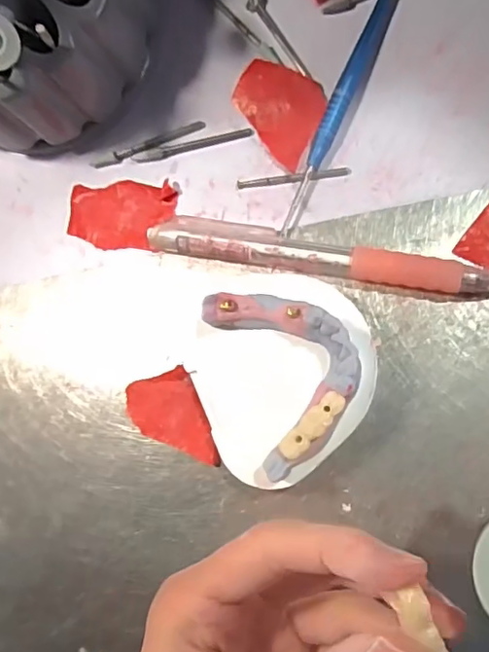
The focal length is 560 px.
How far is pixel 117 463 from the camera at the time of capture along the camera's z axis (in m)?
0.231

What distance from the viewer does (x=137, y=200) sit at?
0.244 metres

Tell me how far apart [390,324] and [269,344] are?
0.157 ft

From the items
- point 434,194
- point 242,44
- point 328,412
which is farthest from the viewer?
point 242,44

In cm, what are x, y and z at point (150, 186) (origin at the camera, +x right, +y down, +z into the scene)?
(-3.6, -5.3, 24.2)

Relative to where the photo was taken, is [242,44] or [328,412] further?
[242,44]

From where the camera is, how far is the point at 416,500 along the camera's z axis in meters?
0.201

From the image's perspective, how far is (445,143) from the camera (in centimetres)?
21.9

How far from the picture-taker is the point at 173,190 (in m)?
0.241

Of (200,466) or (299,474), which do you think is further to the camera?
(200,466)

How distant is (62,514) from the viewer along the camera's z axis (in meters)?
0.234

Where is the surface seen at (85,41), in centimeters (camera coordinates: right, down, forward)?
(-5.1, -9.1, 21.1)

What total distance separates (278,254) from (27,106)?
0.328 ft

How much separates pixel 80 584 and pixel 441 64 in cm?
25.2

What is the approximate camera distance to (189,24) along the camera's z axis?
0.246 meters

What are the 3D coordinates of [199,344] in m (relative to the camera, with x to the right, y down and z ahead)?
(-0.016, 0.008, 0.215)

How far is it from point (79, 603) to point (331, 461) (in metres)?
0.122

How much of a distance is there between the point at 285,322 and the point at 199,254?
0.049 metres

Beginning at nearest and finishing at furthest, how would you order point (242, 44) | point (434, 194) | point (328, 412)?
1. point (328, 412)
2. point (434, 194)
3. point (242, 44)

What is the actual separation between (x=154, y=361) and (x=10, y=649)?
0.451 feet

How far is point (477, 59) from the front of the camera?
0.221 m

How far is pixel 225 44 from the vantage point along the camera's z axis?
0.244 m
